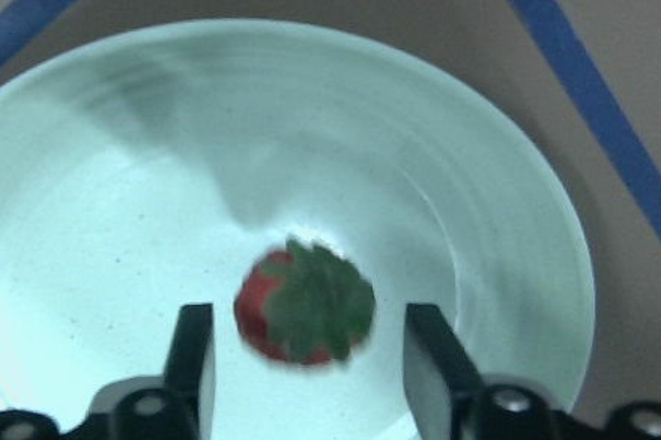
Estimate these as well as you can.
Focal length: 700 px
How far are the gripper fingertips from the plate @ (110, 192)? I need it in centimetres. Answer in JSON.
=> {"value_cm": 6.9}
